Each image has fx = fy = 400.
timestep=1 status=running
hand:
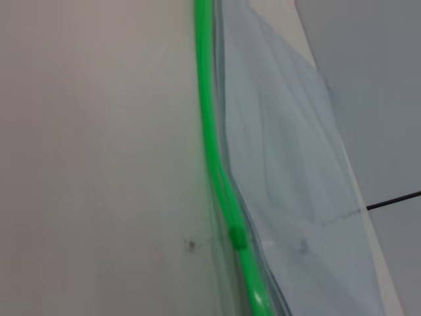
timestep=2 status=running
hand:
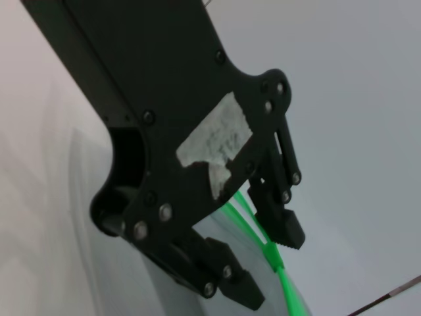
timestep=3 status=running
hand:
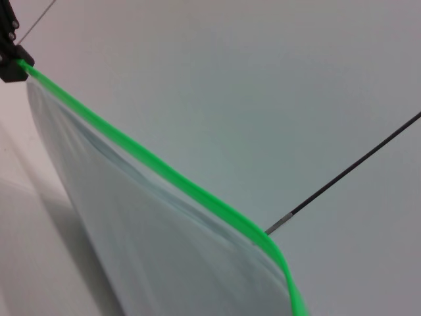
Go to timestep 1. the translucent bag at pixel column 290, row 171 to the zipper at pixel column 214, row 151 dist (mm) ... 95
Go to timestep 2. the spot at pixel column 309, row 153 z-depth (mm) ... 439
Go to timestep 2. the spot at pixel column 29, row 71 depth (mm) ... 367
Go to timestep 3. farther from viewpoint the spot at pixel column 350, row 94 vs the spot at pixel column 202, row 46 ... spot at pixel column 202, row 46
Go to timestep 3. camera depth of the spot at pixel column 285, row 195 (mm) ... 402
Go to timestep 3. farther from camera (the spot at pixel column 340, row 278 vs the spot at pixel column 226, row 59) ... spot at pixel column 226, row 59
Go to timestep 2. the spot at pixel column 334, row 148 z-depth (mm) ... 426
